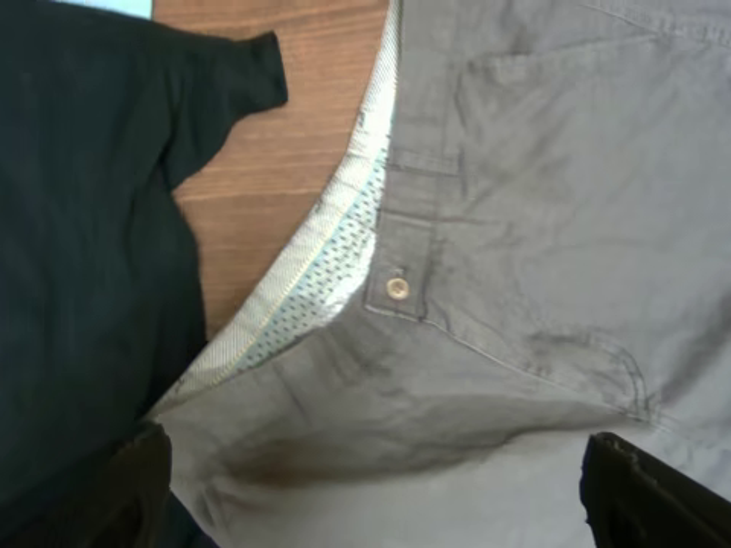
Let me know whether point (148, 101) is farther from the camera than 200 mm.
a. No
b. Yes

b

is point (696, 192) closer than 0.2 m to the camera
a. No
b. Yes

a

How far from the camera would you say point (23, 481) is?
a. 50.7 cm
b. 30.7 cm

b

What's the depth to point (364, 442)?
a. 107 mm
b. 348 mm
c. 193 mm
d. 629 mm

b

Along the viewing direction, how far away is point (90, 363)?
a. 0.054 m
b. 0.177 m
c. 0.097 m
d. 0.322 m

d

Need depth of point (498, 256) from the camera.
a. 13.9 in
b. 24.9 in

a

